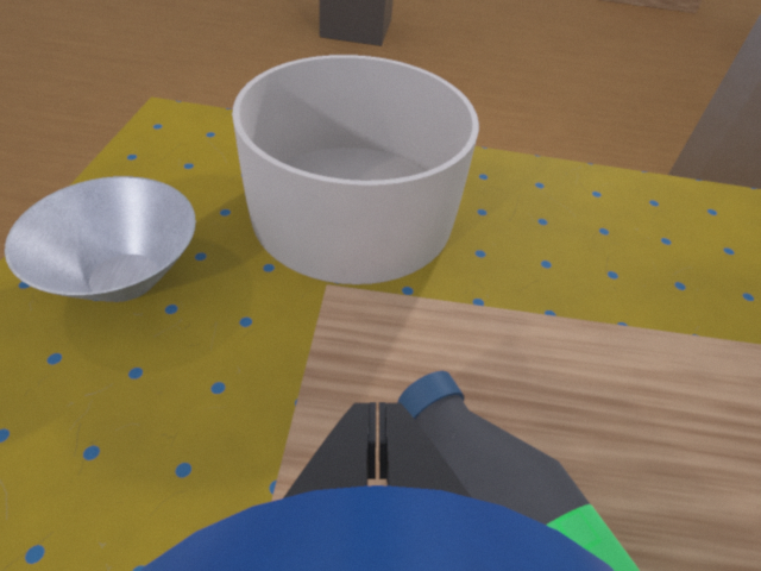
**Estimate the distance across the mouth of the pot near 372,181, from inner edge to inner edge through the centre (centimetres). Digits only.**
14.8

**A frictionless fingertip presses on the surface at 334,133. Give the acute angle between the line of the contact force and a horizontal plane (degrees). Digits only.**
3

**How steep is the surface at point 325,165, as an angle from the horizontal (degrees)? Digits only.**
0

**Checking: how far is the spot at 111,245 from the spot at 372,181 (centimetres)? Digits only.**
18.3

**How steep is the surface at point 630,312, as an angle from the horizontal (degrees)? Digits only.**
0

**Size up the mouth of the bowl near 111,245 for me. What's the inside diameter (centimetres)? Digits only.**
9.8

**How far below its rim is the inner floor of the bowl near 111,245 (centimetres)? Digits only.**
3.9

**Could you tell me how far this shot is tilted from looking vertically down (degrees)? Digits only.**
42

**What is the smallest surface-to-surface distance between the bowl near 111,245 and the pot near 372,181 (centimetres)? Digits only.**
3.6

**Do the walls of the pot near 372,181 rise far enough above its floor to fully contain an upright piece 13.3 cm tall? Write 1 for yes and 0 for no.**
0

